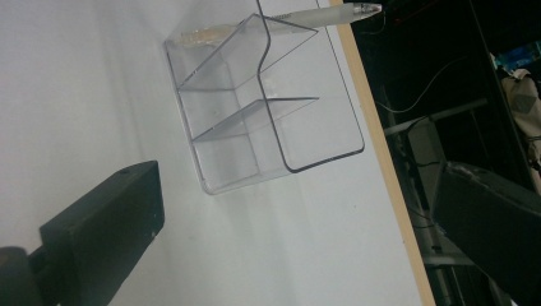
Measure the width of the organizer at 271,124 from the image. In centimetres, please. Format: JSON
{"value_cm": 11.7}
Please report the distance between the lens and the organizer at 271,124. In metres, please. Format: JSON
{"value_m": 0.144}
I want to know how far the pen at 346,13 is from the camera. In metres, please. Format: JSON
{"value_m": 0.168}
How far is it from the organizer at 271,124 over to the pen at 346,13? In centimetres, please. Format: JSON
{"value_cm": 8.7}
